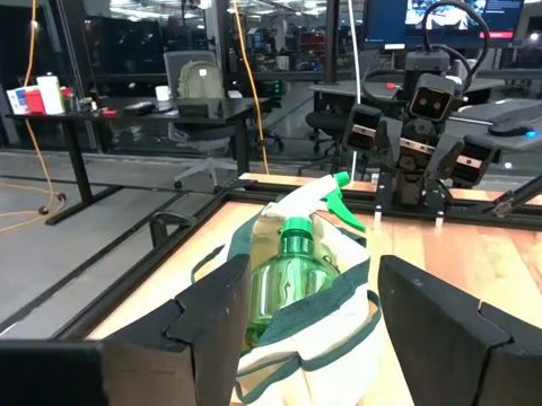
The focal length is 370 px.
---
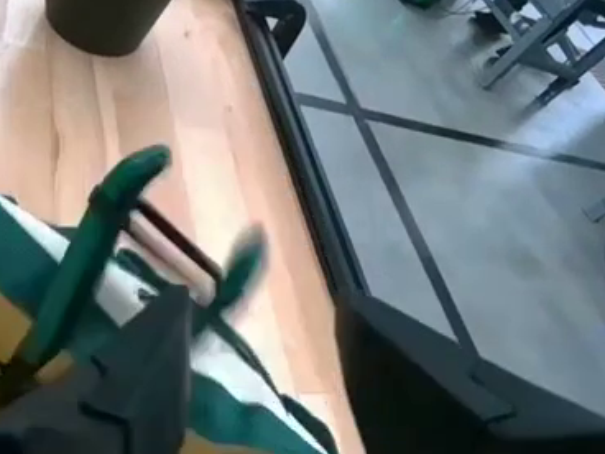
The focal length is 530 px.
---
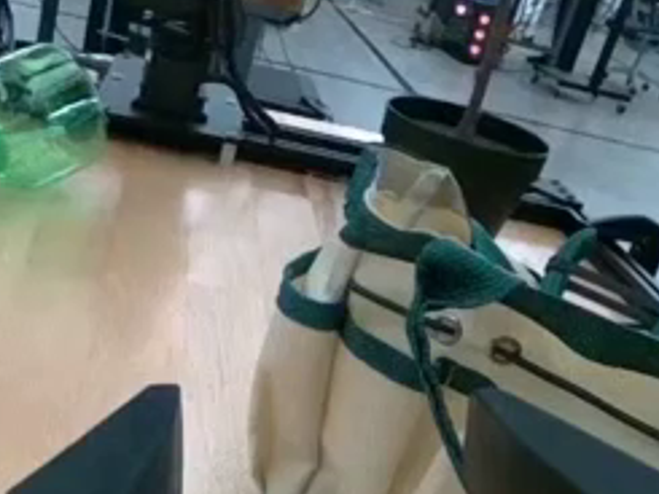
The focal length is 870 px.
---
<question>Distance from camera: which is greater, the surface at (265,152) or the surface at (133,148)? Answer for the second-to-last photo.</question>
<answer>the surface at (265,152)</answer>
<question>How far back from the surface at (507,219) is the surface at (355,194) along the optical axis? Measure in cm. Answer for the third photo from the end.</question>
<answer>12.0 cm</answer>
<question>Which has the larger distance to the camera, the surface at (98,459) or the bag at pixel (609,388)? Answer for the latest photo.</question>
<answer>the bag at pixel (609,388)</answer>
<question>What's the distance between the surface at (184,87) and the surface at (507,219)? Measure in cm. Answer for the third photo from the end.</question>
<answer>290.2 cm</answer>
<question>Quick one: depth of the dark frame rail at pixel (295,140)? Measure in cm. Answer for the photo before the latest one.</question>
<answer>45.1 cm</answer>
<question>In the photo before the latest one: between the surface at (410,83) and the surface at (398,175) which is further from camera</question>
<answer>the surface at (410,83)</answer>
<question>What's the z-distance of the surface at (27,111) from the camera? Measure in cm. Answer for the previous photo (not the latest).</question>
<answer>33.6 cm</answer>
